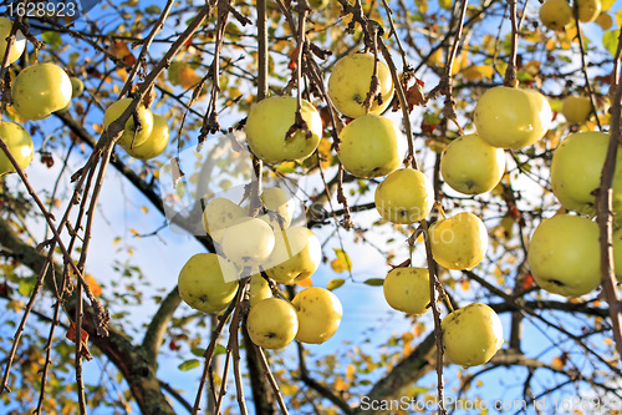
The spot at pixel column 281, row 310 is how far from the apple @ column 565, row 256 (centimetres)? 26.9 centimetres
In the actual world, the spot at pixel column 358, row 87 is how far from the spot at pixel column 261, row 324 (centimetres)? 25.1 centimetres
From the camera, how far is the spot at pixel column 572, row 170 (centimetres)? 66.1 centimetres
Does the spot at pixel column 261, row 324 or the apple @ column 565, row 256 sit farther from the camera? the spot at pixel column 261, row 324
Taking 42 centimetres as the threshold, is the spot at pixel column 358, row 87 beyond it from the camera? yes
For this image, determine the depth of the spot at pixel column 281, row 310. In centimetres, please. 76.5 centimetres
